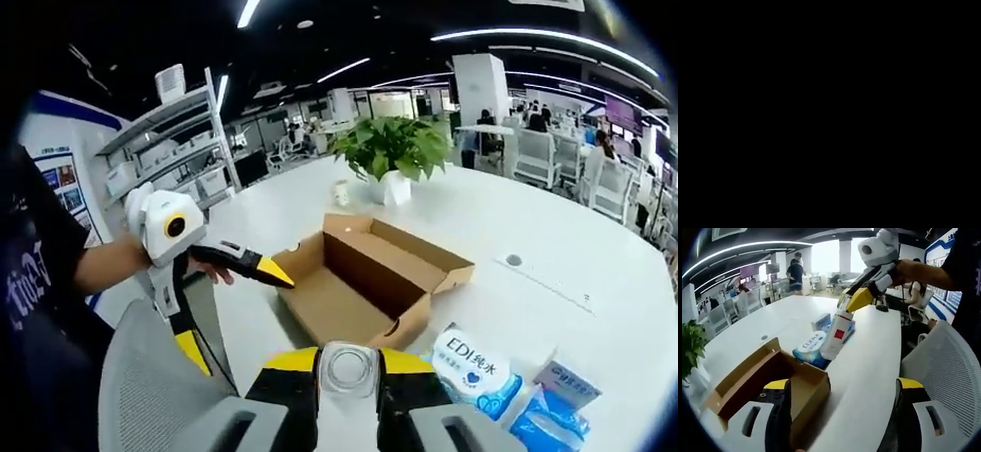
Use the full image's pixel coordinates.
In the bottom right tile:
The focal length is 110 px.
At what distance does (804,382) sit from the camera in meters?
0.292

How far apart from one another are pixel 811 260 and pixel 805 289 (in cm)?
209.1

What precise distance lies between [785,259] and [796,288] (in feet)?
13.109

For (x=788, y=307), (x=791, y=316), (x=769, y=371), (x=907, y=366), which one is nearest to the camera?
(x=769, y=371)

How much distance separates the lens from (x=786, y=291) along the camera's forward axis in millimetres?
2612

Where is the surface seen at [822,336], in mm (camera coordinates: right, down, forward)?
(-29, -11, 355)

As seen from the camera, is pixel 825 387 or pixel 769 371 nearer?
pixel 825 387

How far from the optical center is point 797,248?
4290mm

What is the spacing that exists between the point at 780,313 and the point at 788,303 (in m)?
0.209

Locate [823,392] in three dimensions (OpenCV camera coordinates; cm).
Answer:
(-2.1, 11.9, 22.3)

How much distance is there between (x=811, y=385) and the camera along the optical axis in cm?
28.5

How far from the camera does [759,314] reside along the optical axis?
29.99 inches

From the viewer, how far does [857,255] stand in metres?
3.646

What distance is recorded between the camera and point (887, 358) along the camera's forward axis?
0.351 m

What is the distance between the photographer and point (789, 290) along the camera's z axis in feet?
8.684

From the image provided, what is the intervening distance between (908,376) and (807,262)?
20.689 ft

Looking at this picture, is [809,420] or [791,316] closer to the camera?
[809,420]
